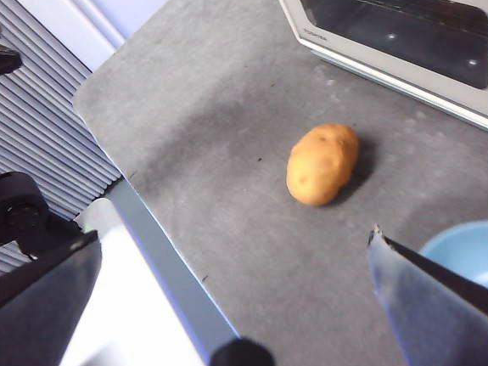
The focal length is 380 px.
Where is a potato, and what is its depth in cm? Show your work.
Position in the image: (322, 164)
Edges: (307, 204), (334, 123)
Span in the image = sqrt((334 - 307)**2 + (204 - 123)**2) = 85 px
Physical span ~ 8.9 cm
Depth = focal length * physical span / span in the image = 380 * 8.9 / 85 = 39.8 cm
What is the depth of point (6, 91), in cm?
132.9
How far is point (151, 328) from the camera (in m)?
0.434
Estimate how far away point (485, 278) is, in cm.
31.1
